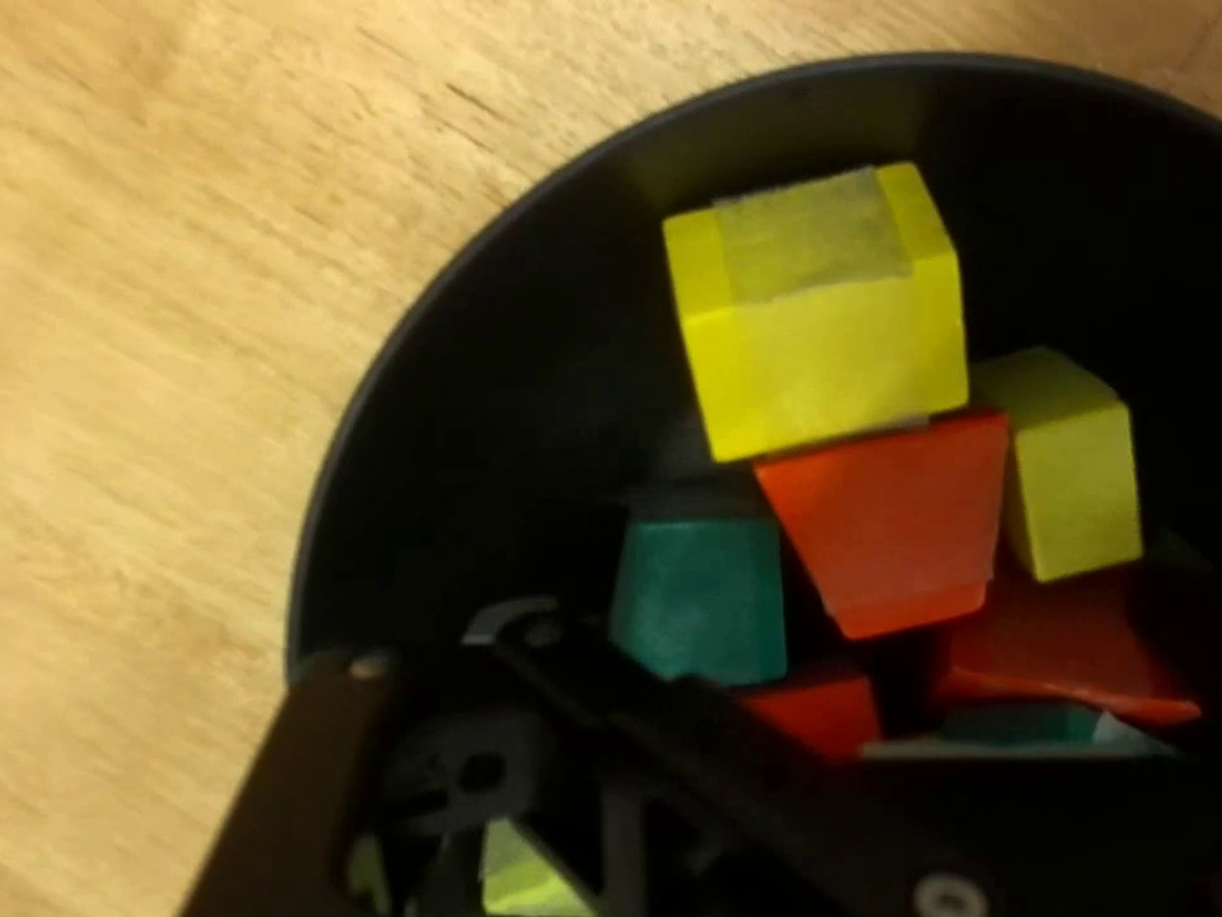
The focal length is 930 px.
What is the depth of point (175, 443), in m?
0.186
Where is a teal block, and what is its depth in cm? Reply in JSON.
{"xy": [702, 597], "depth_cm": 16.0}
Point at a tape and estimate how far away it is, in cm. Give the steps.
Pixel: (812, 237)
Edge pixels: (725, 258), (894, 220)
Span in pixels = √((894 − 725)² + (258 − 220)²) = 173 px
Actual span ≈ 2.4 cm
Depth = focal length × actual span ÷ span in pixels = 930 × 2.4 ÷ 173 = 12.9 cm
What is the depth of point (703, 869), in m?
0.083
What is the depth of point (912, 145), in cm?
13.1
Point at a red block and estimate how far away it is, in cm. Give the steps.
Pixel: (894, 530)
Edge pixels: (795, 554), (1004, 506)
Span in pixels = √((1004 − 795)² + (554 − 506)²) = 214 px
Actual span ≈ 3.4 cm
Depth = focal length × actual span ÷ span in pixels = 930 × 3.4 ÷ 214 = 14.8 cm
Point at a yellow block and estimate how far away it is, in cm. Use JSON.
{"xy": [836, 357], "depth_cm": 13.1}
